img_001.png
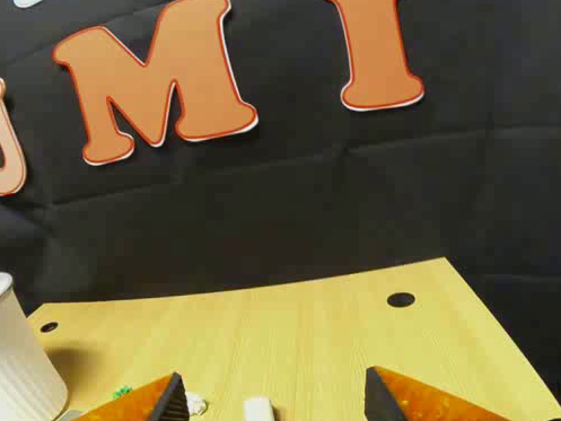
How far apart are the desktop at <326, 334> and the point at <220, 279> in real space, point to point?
305 millimetres.

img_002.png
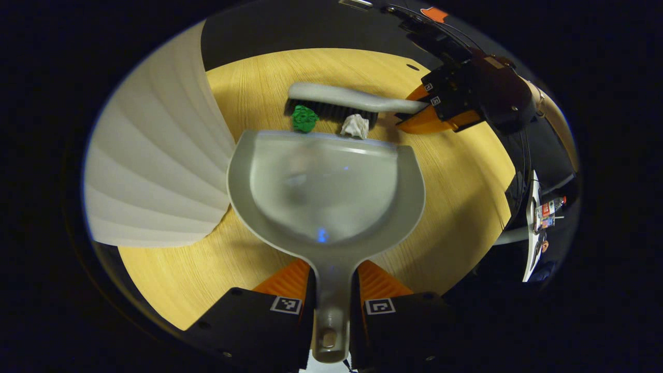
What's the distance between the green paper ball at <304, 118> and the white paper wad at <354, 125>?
54 millimetres.

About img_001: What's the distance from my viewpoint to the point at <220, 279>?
785 millimetres.

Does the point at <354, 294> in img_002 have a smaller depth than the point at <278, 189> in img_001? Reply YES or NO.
YES.

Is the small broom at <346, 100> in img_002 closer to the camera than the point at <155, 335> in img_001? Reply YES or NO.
YES.

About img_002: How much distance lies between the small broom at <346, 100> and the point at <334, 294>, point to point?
197 millimetres.

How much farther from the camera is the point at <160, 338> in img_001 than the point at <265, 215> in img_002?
498 millimetres.

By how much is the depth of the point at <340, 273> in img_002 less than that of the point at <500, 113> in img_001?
507 millimetres.

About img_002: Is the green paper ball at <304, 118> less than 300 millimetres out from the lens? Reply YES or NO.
YES.

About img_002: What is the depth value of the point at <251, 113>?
186 millimetres.

